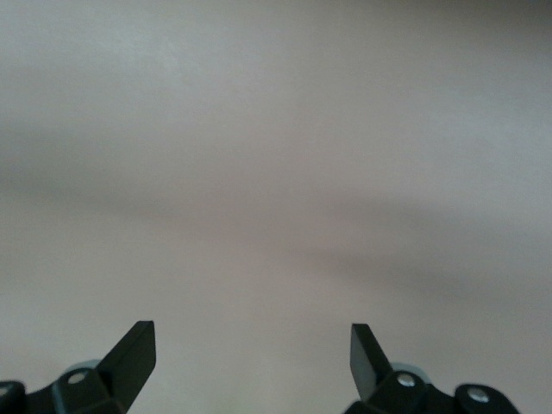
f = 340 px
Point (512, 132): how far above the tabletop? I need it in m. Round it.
0.00 meters
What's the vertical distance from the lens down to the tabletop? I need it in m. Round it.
0.50 meters
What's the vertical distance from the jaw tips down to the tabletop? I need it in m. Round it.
0.36 meters
